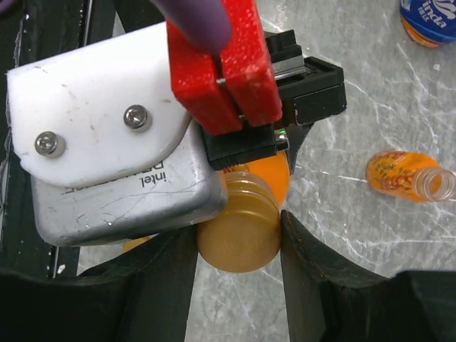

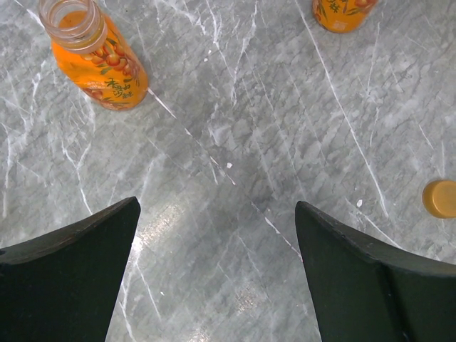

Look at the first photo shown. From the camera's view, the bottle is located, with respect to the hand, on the right.
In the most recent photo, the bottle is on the left.
